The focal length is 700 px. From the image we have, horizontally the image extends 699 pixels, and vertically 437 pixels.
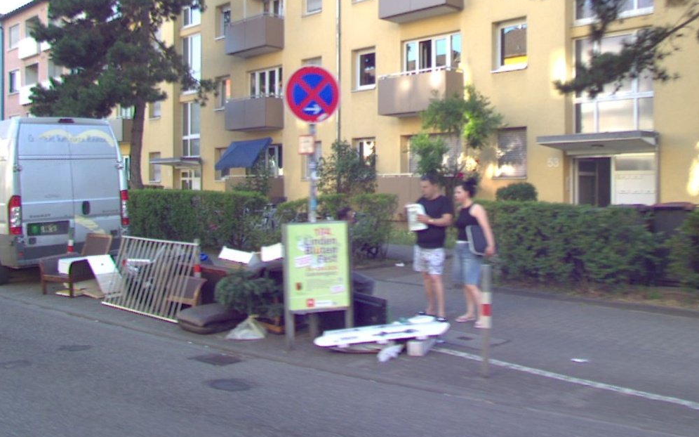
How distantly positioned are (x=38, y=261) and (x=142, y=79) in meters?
11.8

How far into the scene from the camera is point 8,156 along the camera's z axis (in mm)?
11112

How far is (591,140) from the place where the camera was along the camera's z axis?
49.8 feet

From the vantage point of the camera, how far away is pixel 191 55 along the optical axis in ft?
98.5

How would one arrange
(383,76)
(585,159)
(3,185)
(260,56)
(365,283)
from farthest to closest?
(260,56) → (383,76) → (585,159) → (3,185) → (365,283)

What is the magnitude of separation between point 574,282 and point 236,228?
7595 millimetres

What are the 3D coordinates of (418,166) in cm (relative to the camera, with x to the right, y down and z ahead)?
(183, -134, 1827)

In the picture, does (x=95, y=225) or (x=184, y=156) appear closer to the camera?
(x=95, y=225)

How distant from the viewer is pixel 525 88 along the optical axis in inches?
690

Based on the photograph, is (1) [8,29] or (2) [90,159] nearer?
(2) [90,159]

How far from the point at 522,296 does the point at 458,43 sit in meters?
11.2

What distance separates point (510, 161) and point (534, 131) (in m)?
1.14

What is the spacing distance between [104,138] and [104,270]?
2827 mm

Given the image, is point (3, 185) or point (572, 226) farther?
point (3, 185)

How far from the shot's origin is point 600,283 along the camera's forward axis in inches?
378

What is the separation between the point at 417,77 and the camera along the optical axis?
19.0m

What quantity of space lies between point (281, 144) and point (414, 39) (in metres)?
6.83

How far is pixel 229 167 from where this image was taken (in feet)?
81.3

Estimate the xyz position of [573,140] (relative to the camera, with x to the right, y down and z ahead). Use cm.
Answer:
(503, -169, 1546)

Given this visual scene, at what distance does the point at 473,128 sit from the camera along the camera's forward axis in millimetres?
16595

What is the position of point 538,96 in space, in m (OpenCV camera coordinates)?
(4.73, -2.97, 17.26)

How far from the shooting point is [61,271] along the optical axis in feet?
35.1

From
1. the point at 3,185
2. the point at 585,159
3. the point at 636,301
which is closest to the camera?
the point at 636,301
